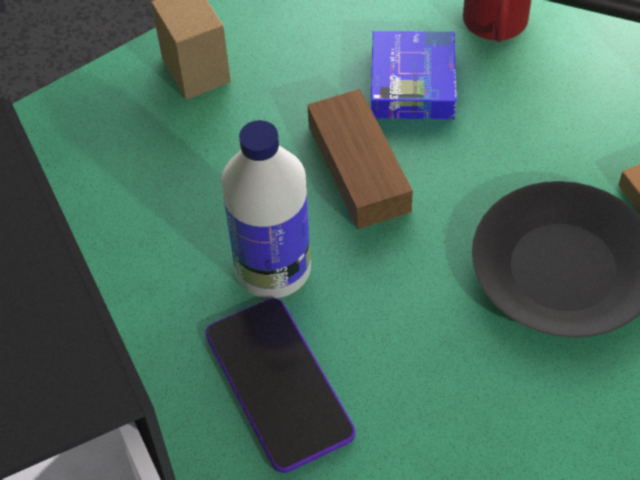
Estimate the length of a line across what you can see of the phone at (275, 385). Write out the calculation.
True size ≈ 7.3 cm
Edge pixels: (240, 404), (318, 363)
Size in the image = √((318 − 240)² + (404 − 363)²) = 88 px
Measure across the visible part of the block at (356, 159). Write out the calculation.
True size ≈ 6.0 cm
Edge pixels: (330, 172), (388, 144)
Size in the image = √((388 − 330)² + (172 − 144)²) = 64 px
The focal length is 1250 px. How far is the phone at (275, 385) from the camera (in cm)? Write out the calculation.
Distance = focal length × true size ÷ size in the image = 1250 × 7.3 ÷ 88 = 103.7 cm
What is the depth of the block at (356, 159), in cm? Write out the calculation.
Distance = focal length × true size ÷ size in the image = 1250 × 6.0 ÷ 64 = 117.2 cm
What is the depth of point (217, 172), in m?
1.17
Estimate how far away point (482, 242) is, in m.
1.09
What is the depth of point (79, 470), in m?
0.66
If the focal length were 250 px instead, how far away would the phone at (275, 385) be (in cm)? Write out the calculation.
Distance = focal length × true size ÷ size in the image = 250 × 7.3 ÷ 88 = 20.7 cm
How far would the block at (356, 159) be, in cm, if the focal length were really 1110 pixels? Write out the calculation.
Distance = focal length × true size ÷ size in the image = 1110 × 6.0 ÷ 64 = 104.1 cm
